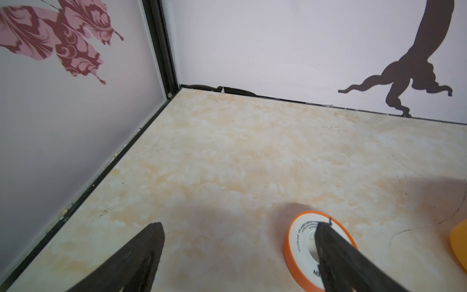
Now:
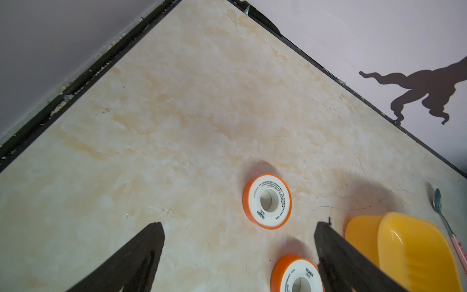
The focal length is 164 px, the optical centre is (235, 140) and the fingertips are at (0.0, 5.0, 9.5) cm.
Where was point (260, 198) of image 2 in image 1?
[308, 249]
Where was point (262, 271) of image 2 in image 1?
out of view
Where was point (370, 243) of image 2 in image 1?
out of view
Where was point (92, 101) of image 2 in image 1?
[90, 208]
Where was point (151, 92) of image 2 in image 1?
[150, 177]
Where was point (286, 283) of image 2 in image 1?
out of view
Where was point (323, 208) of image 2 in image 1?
[400, 235]
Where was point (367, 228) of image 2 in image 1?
out of view
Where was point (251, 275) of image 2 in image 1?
out of view
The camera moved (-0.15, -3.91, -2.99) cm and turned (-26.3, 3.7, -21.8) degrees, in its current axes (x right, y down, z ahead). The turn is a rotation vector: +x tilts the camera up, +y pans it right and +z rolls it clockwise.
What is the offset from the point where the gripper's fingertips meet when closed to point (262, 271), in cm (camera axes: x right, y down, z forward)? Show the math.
Same point in image 1: out of view, so can't triangulate
Depth by eye ≈ 22.9 cm
Right of the camera ≈ 3.8 cm
Down from the camera ≈ 17.2 cm
Offset = (right, down, depth) − fingertips = (3.8, 17.2, 22.9) − (0.0, 5.0, 9.5) = (3.8, 12.2, 13.4) cm
Would closing now pinch that exact spot? no
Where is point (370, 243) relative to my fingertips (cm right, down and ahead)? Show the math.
Same point in image 1: out of view, so can't triangulate
Depth by eye ≈ 22.8 cm
Right of the camera ≈ 18.9 cm
Down from the camera ≈ 13.5 cm
Offset = (right, down, depth) − fingertips = (18.9, 13.5, 22.8) − (0.0, 5.0, 9.5) = (18.9, 8.5, 13.3) cm
Would closing now pinch that exact spot? no
